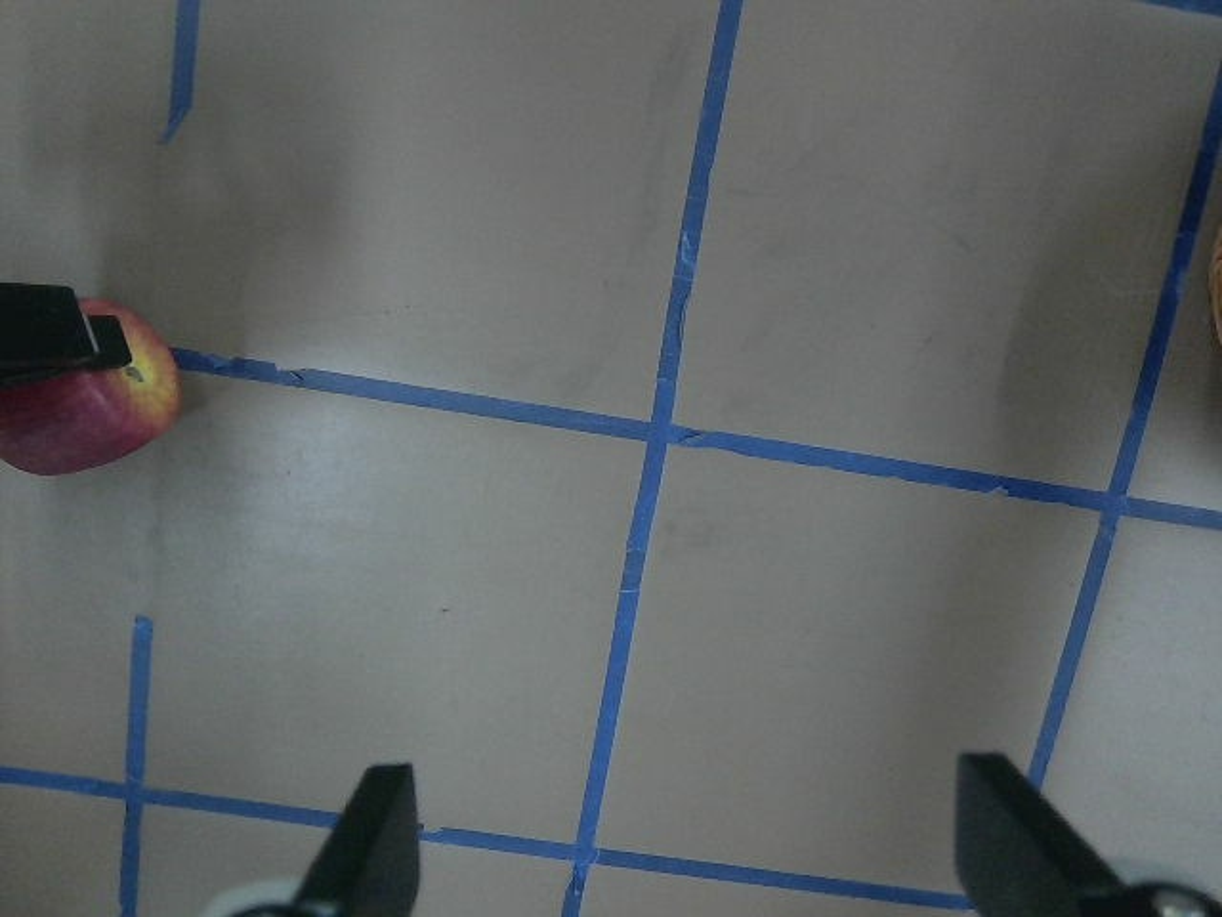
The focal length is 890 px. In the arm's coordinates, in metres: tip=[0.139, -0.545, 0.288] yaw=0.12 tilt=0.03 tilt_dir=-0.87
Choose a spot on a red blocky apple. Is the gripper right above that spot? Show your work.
Red blocky apple: pixel (73, 421)
Where the gripper would land: (630, 494)
Offset right in the image: about -0.234 m
Offset up in the image: about 0.048 m
Image right, in the arm's axes = (cos(yaw), sin(yaw)) = (cos(0.12), sin(0.12)) = (0.993, 0.120)
Image up, in the arm's axes = (-sin(yaw), cos(yaw)) = (-0.120, 0.993)
Move = offset right * image right + offset up * image up = -0.234 * (0.993, 0.120) + 0.048 * (-0.120, 0.993) = (-0.238, 0.020) m
Target = tip + move = (0.139, -0.545) + (-0.238, 0.020) = (-0.099, -0.525) m
Length of the move = sqrt((-0.238)^2 + 0.020^2) = 0.239 m
Lined up (within 0.02 m)? 0.239 >= 0.02, so no
